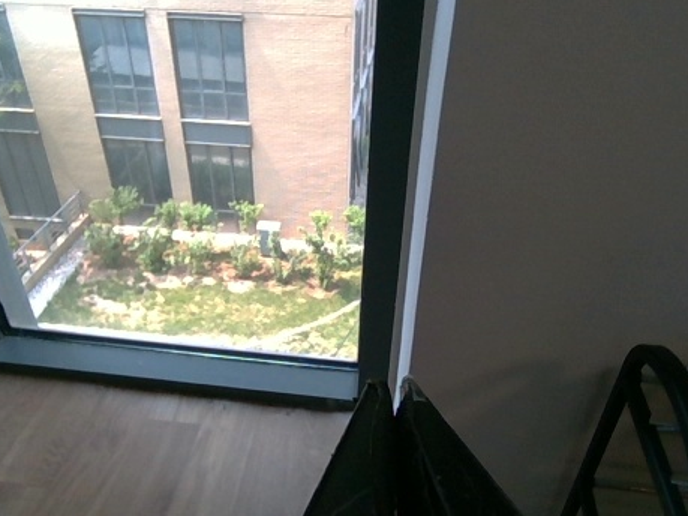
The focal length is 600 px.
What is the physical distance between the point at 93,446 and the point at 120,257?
1.061ft

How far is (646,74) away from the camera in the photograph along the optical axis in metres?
0.39

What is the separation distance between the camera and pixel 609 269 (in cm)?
48.5

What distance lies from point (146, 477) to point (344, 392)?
0.36 m

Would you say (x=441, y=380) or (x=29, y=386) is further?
(x=29, y=386)

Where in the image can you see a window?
(141, 128)

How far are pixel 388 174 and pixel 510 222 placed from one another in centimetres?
24.1

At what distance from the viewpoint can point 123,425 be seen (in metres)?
1.03

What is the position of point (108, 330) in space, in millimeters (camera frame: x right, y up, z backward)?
(-454, -140, -1138)

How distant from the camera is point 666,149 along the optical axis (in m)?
0.42

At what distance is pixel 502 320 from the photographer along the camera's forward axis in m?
0.53

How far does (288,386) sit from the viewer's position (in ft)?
3.52

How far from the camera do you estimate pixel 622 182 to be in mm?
441

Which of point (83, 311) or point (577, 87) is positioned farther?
point (83, 311)

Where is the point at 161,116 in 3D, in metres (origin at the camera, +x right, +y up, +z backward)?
(-0.260, 0.201, -0.847)

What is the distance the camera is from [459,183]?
1.509 feet

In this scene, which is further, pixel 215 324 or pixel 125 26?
pixel 215 324

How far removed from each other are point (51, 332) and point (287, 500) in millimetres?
591
